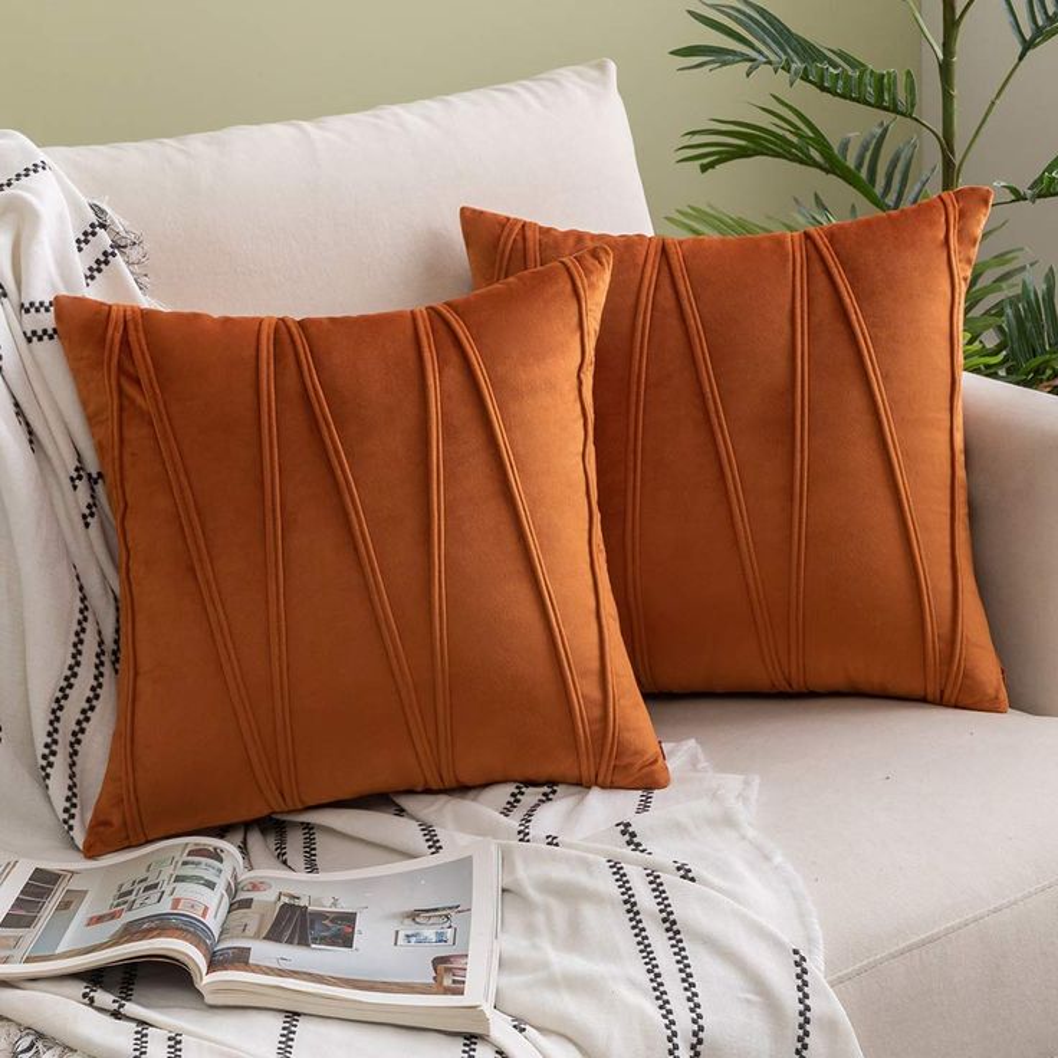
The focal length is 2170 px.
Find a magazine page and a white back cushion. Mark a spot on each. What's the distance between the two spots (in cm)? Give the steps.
Magazine page: pixel (367, 932), depth ≈ 159.2 cm
White back cushion: pixel (367, 194), depth ≈ 195.6 cm
Gap across the image ≈ 59.7 cm
Depth gap = 195.6 − 159.2 = 36.4 cm
Straight-line distance = √(gap across the image² + depth gap²) = √(59.7² + 36.4²) = 69.9 cm
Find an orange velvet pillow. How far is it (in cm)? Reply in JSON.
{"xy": [354, 555], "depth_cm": 170.0}
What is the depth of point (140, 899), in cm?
162.2
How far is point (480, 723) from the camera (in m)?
1.716
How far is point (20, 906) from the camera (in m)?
1.643
